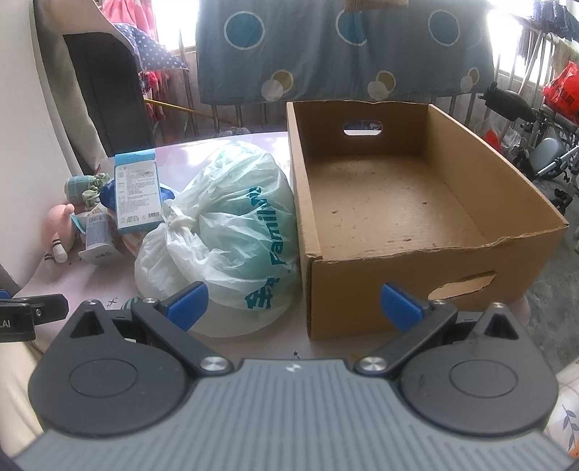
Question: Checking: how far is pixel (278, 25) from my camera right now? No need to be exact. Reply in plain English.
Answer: The camera sees pixel (278, 25) at a depth of 105 centimetres.

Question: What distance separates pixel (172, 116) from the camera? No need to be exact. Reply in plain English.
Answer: The depth of pixel (172, 116) is 143 centimetres.

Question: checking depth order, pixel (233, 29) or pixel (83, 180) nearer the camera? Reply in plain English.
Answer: In this photo, of pixel (233, 29) and pixel (83, 180), the one closer to the camera is pixel (83, 180).

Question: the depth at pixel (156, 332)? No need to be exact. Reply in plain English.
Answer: Measured from the camera, pixel (156, 332) is 7 centimetres away.

